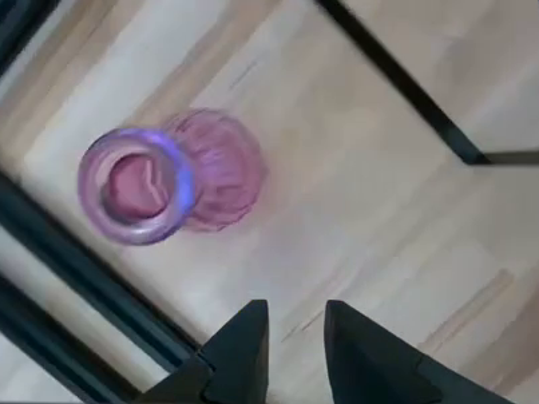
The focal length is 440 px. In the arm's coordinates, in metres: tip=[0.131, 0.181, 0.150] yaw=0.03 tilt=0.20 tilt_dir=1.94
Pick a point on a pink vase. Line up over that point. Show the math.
Pink vase: at (174, 175)
Going straight down, the gripper lands at: (297, 233)
Gap right in the image ≈ -0.037 m
Gap up in the image ≈ 0.036 m
Image right, in the arm's axes = (cos(yaw), sin(yaw)) = (cos(0.03), sin(0.03)) = (1.000, 0.030)
Image up, in the arm's axes = (-sin(yaw), cos(yaw)) = (-0.030, 1.000)
Move = gap right × image right + gap up × image up = -0.037 × (1.000, 0.030) + 0.036 × (-0.030, 1.000) = (-0.038, 0.035) m
Goal = tip + move = (0.131, 0.181) + (-0.038, 0.035) = (0.093, 0.216) m
Length of the move = √((-0.038)² + 0.035²) = 0.052 m
Lined up before the move (within 0.02 m)? 0.052 ≥ 0.02, so no
